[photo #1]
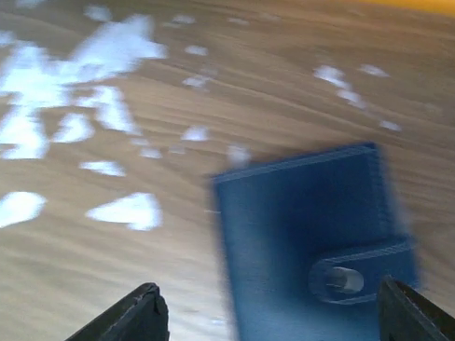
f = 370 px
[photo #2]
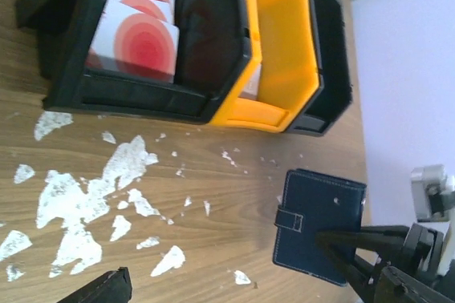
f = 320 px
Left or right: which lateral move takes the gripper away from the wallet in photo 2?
left
